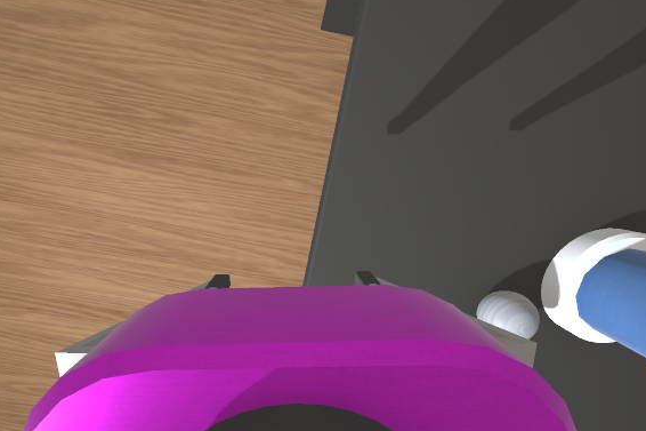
What left-right shift would put the TCP in line with the ball at (509,312)? I need it in centimeters. Answer in JSON. Positive means right. Answer: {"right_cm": 15.7}
The spot at (458,36): lateral and vertical shift needed to align the TCP? I need it in centimeters. Answer in JSON. Use signs: + is right and up. Answer: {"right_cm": 11.2, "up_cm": 14.4}
relative position of the spot at (538,184) wrt fingertips in gripper coords
I need it in centimeters. Answer in JSON. Count right and up and forward as positive. Answer: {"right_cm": 18.6, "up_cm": 4.6, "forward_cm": 8.6}
Along the tool's up/down axis, how far is the ball at (509,312) from the gripper's pointing line? I need it in centimeters. Answer in JSON. Use signs: + is up. Answer: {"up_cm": -4.3}
